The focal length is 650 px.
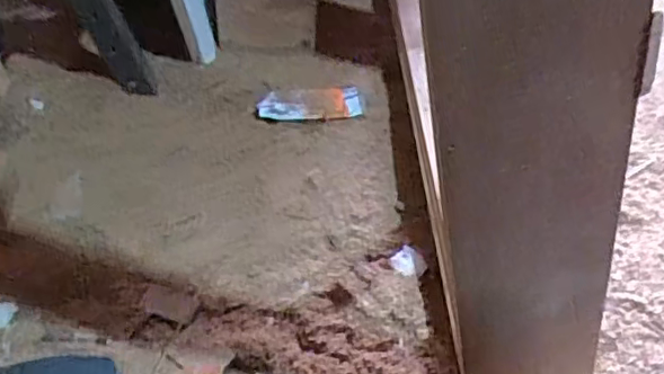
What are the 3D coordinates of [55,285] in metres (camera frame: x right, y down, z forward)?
(-0.277, 0.099, 0.654)

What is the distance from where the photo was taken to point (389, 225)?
2.504 ft

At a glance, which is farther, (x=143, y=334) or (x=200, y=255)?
(x=200, y=255)

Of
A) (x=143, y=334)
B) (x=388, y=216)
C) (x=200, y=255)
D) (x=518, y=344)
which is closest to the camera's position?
(x=518, y=344)

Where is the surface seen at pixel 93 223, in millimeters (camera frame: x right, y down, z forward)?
(-259, 40, 705)

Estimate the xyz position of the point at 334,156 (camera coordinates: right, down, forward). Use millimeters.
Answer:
(3, -41, 846)

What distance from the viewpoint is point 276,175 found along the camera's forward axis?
31.57 inches

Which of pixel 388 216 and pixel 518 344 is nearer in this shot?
pixel 518 344

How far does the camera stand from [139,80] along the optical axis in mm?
898

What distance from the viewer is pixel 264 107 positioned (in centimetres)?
89.9

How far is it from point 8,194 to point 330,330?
368 mm

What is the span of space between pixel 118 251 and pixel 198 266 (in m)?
0.086

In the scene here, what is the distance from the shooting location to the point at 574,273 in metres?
0.426

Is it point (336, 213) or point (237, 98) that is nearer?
point (336, 213)

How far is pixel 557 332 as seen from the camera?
0.466 meters

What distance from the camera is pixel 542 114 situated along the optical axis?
330 millimetres

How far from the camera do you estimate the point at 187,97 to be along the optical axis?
0.904 m

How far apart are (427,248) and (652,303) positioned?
242 millimetres

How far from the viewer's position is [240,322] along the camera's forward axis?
2.133 feet

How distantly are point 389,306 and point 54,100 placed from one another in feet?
1.647

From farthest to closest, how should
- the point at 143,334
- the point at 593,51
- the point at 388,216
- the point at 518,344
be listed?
1. the point at 388,216
2. the point at 143,334
3. the point at 518,344
4. the point at 593,51

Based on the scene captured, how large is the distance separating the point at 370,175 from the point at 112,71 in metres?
0.384

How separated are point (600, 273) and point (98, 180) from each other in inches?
22.04
